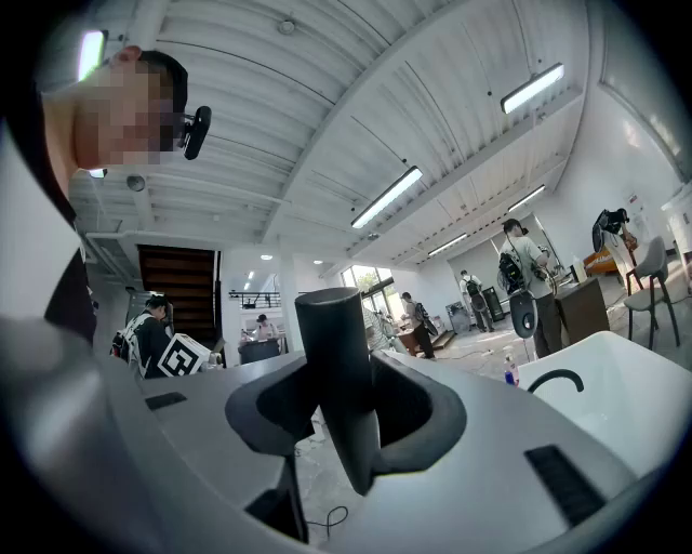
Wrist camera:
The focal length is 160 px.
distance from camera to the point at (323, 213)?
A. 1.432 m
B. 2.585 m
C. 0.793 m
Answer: B
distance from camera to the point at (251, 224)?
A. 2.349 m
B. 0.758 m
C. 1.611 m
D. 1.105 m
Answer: A
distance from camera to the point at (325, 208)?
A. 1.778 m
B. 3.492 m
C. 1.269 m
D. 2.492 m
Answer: D
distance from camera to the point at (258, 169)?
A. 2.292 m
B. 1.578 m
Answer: B
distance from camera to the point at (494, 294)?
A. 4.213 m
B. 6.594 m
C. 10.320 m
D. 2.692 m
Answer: A
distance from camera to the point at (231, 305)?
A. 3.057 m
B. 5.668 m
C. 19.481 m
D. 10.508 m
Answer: A
